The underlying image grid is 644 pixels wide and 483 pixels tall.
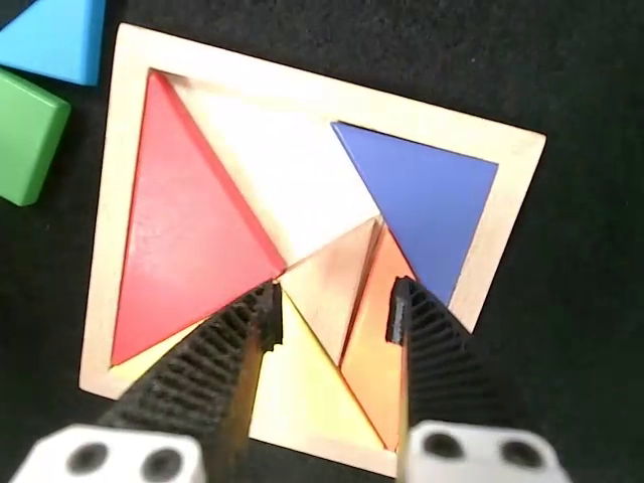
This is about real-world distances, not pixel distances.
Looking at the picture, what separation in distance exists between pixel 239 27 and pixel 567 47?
0.09 meters

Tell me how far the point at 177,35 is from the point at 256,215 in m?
0.06

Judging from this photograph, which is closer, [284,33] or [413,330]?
[413,330]

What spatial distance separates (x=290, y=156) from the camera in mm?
140

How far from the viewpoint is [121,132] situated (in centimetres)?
13.7

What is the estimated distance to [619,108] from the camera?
0.13 m

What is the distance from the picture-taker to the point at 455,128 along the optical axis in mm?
131

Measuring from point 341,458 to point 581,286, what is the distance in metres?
0.10

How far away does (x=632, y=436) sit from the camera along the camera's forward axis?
157mm

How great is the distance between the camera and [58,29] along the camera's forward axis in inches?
5.25

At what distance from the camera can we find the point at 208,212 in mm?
140

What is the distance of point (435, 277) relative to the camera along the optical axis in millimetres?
141

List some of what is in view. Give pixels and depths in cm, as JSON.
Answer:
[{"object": "wooden tray", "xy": [116, 201], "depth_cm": 14.2}, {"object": "red triangle", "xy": [181, 232], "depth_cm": 14.3}]

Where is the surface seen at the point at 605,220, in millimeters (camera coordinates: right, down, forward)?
(87, -4, 139)

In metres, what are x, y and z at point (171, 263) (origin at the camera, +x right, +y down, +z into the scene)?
(-0.046, 0.009, 0.146)

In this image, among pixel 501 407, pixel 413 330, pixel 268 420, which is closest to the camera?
pixel 501 407

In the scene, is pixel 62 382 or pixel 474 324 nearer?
pixel 474 324

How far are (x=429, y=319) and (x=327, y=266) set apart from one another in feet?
0.14
